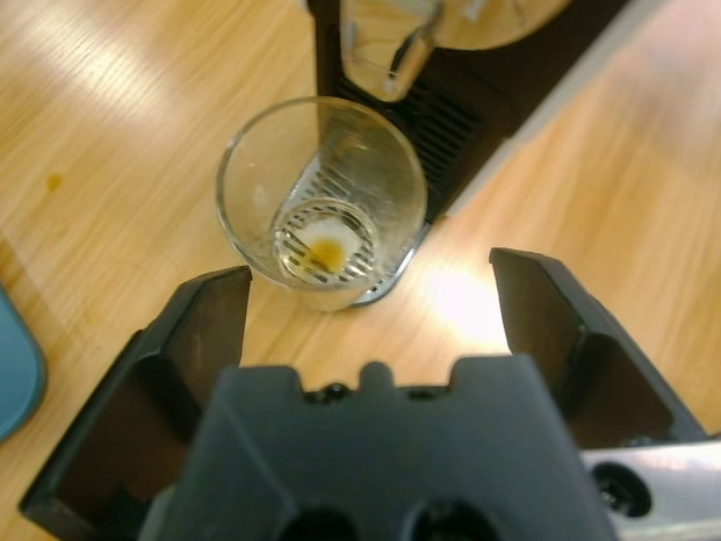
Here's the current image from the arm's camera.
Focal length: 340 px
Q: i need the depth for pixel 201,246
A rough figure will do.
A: approx. 22 centimeters
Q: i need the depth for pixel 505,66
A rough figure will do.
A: approx. 11 centimeters
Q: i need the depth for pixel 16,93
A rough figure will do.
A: approx. 23 centimeters
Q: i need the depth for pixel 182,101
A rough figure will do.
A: approx. 24 centimeters
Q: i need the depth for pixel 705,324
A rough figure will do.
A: approx. 25 centimeters
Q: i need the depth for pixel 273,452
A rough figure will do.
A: approx. 5 centimeters
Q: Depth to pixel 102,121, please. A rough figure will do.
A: approx. 23 centimeters
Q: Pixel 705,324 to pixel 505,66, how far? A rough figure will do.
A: approx. 27 centimeters
